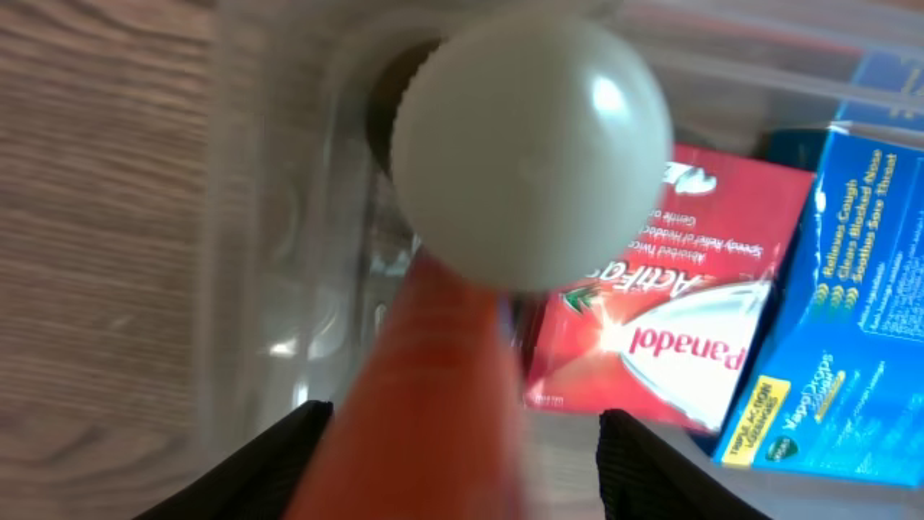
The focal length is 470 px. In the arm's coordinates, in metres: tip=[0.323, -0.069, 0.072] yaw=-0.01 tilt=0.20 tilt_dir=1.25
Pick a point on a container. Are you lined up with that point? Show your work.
Container: pixel (275, 217)
Where the gripper would land: (448, 293)
Offset right in the image ≈ -0.060 m
Offset up in the image ≈ 0.029 m
Image right, in the arm's axes = (cos(yaw), sin(yaw)) = (cos(-0.01), sin(-0.01)) = (1.000, -0.010)
Image up, in the arm's axes = (-sin(yaw), cos(yaw)) = (0.010, 1.000)
Move = offset right × image right + offset up × image up = -0.060 × (1.000, -0.010) + 0.029 × (0.010, 1.000) = (-0.060, 0.030) m
Goal = tip + move = (0.323, -0.069) + (-0.060, 0.030) = (0.263, -0.039) m
Distance to move = √((-0.060)² + 0.030²) = 0.067 m
Lined up (within 0.02 m)? 0.067 ≥ 0.02, so no
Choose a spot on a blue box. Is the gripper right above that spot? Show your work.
Blue box: pixel (838, 318)
Where the gripper would land: (448, 293)
Offset right in the image ≈ 0.118 m
Offset up in the image ≈ 0.004 m
Image right, in the arm's axes = (cos(yaw), sin(yaw)) = (cos(-0.01), sin(-0.01)) = (1.000, -0.010)
Image up, in the arm's axes = (-sin(yaw), cos(yaw)) = (0.010, 1.000)
Move = offset right × image right + offset up × image up = 0.118 × (1.000, -0.010) + 0.004 × (0.010, 1.000) = (0.118, 0.003) m
Goal = tip + move = (0.323, -0.069) + (0.118, 0.003) = (0.441, -0.066) m
Distance to move = √(0.118² + 0.003²) = 0.118 m
Lined up (within 0.02 m)? 0.118 ≥ 0.02, so no
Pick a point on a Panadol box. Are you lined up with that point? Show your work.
Panadol box: pixel (650, 332)
Where the gripper would land: (448, 293)
Offset right in the image ≈ 0.061 m
Offset up in the image ≈ 0.000 m
Image right, in the arm's axes = (cos(yaw), sin(yaw)) = (cos(-0.01), sin(-0.01)) = (1.000, -0.010)
Image up, in the arm's axes = (-sin(yaw), cos(yaw)) = (0.010, 1.000)
Move = offset right × image right + offset up × image up = 0.061 × (1.000, -0.010) + 0.000 × (0.010, 1.000) = (0.061, -0.001) m
Goal = tip + move = (0.323, -0.069) + (0.061, -0.001) = (0.384, -0.070) m
Distance to move = √(0.061² + (-0.001)²) = 0.061 m
Lined up (within 0.02 m)? 0.061 ≥ 0.02, so no
